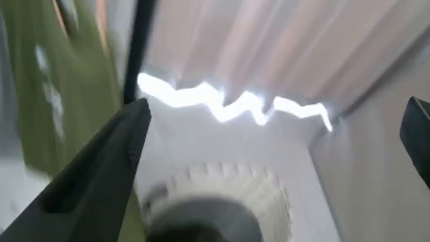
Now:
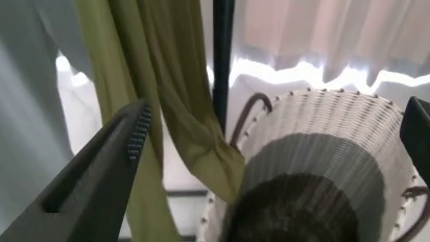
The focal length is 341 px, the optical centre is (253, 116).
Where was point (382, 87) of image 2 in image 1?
[275, 116]
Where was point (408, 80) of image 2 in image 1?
[298, 110]
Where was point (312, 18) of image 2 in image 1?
[219, 50]
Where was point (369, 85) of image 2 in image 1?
[264, 112]
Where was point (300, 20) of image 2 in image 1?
[206, 50]
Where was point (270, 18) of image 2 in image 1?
[177, 44]
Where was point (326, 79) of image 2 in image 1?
[225, 103]
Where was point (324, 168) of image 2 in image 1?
[212, 222]
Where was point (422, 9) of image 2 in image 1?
[318, 59]
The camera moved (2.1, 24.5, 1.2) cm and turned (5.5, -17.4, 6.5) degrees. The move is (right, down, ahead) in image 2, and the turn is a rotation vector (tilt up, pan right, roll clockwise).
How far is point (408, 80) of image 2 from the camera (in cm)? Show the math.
Same point in image 1: (298, 110)
Lens distortion: small
Corrected for the turn = (298, 110) rotated by (-5.5, 17.4, -6.5) degrees = (412, 132)
Shift in y = 132 - 80 = 52 px
Pixels from centre = 132 - 116 = 16 px
Depth = (focal length × move down - pixels from centre × move ahead) / shift = (341 × 24.5 - 16 × 1.2) / 52 = (8354.5 - 19.2) / 52 = 8335.3 / 52 = 160.3 cm
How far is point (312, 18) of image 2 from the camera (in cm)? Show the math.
Same point in image 1: (219, 50)
Lens distortion: small
Corrected for the turn = (219, 50) rotated by (-5.5, 17.4, -6.5) degrees = (318, 81)
Shift in y = 81 - 18 = 63 px
Pixels from centre = 81 - 116 = -35 px
Depth = (focal length × move down - pixels from centre × move ahead) / shift = (341 × 24.5 - (-35) × 1.2) / 63 = (8354.5 - (-42)) / 63 = 8396.5 / 63 = 133.3 cm
